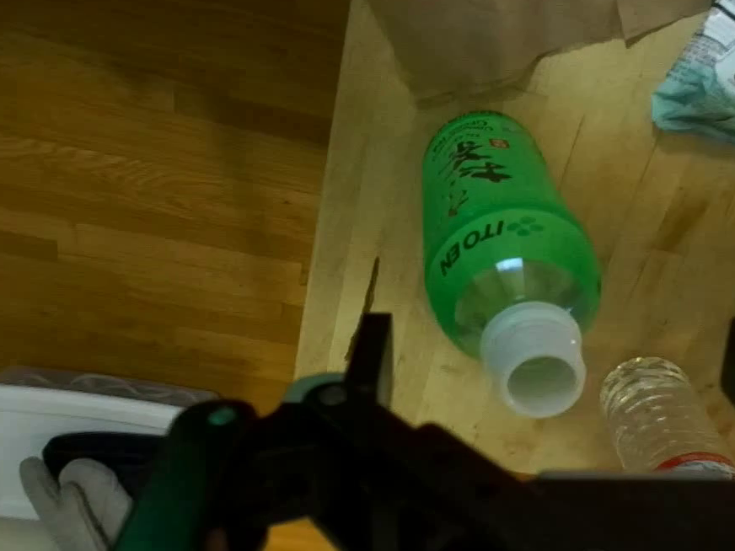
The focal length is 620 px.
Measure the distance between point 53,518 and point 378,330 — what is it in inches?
64.95

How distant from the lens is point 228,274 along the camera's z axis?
4.832 feet

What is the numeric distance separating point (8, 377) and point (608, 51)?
1.641 metres

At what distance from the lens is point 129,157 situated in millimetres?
1355

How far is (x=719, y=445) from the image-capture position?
0.330m

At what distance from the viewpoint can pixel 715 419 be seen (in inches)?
16.79

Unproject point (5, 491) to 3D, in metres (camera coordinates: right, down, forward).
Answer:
(-0.905, 0.546, 1.690)

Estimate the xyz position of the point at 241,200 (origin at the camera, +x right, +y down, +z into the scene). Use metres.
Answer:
(-0.268, -0.164, 1.377)

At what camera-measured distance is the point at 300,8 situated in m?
1.169

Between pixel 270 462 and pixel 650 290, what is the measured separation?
33.4 cm

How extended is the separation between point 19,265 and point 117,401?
0.380 metres

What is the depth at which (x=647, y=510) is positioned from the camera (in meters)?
0.085

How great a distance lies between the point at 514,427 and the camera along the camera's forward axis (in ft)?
1.453

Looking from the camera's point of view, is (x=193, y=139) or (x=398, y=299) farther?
(x=193, y=139)

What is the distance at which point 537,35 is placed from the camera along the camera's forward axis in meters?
0.308

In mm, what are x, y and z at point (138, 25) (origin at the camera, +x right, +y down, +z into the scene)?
(-426, -472, 1219)

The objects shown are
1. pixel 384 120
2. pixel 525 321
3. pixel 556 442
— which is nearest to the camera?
pixel 525 321

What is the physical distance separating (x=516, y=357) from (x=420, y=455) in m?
0.088

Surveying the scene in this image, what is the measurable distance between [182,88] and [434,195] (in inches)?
44.19

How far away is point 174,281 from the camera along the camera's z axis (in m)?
1.497

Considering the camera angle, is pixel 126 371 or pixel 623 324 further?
pixel 126 371

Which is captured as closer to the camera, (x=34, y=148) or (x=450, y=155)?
(x=450, y=155)

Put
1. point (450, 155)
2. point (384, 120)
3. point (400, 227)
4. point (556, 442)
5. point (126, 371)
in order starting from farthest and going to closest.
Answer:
point (126, 371)
point (556, 442)
point (400, 227)
point (384, 120)
point (450, 155)
